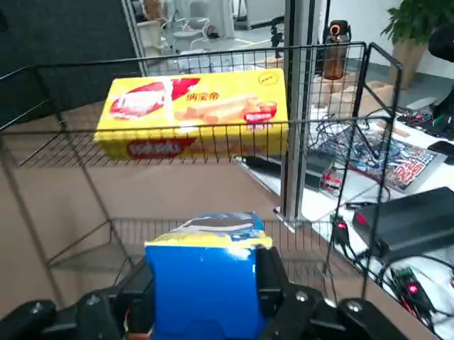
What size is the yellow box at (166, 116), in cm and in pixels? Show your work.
True size ≈ 19.6 cm
Edge pixels: (99, 119), (285, 111)
Apparent size = √((285 - 99)² + (119 - 111)²) = 186 px
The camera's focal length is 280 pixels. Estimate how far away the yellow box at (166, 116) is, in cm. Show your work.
Distance = focal length · true size / apparent size = 280 · 19.6 / 186 = 29.5 cm
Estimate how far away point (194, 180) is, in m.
0.84
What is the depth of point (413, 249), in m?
0.54
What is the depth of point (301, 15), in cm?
41.7
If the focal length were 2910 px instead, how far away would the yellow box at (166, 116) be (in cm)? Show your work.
Distance = focal length · true size / apparent size = 2910 · 19.6 / 186 = 306.6 cm
